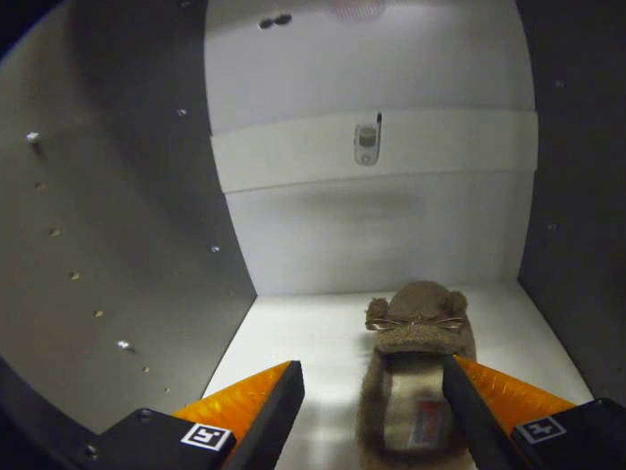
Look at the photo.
<question>Give me the direct distance from the white crosswise rail at (293, 155) to the small metal fitting at (367, 143). Report lengths in centimeters.</question>
<answer>7.5 centimeters</answer>
<question>Depth to the small metal fitting at (367, 143), please. Report lengths in centimeters.</question>
<answer>27.3 centimeters</answer>
<question>What's the z-distance of the white crosswise rail at (293, 155) from the camera, in centimeters?</question>
<answer>29.2 centimeters</answer>
<question>Tell me if pixel (219, 234) is farther away than pixel (123, 307). (Y/N)</question>
<answer>Y</answer>
